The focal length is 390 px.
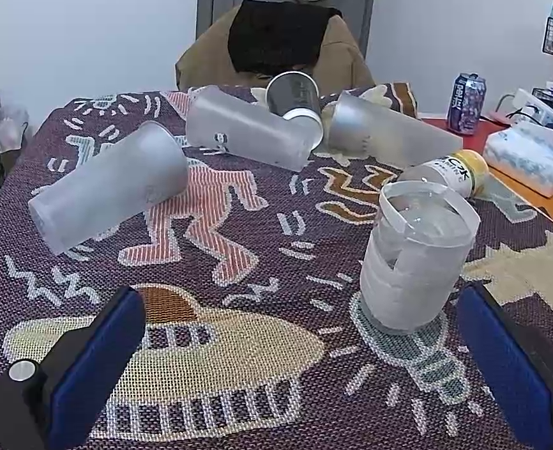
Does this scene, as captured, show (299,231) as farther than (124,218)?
Yes

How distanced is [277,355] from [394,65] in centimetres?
176.7

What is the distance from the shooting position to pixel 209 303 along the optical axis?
302mm

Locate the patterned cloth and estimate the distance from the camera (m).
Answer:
(235, 408), 0.231 m

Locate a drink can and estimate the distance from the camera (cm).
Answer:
(467,101), 65.7 cm

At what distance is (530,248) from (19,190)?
0.59 m

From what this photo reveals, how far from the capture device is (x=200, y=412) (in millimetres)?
228

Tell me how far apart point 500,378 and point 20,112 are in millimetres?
2112

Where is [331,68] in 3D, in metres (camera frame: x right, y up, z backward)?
(0.150, 0.433, -1.021)

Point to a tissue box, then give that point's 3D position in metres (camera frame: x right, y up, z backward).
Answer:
[526,156], at (0.390, 0.098, -0.518)

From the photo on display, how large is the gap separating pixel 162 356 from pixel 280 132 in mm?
317

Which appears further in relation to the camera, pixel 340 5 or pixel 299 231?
pixel 340 5

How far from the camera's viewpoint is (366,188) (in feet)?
1.58

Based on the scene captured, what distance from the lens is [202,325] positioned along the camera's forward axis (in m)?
0.29

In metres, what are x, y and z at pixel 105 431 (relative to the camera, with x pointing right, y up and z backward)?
(-0.107, -0.132, -0.204)

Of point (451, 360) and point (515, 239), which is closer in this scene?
point (451, 360)

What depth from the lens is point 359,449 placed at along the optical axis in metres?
0.21

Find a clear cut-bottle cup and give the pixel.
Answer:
[417,255]

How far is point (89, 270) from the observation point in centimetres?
32.1

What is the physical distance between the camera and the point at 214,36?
43.74 inches

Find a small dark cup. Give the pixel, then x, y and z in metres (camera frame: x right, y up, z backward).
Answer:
(296, 98), at (0.029, 0.185, -0.557)

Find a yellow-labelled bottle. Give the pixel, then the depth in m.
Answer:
(449, 172), 0.401 m

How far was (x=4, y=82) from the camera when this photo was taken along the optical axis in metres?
1.49
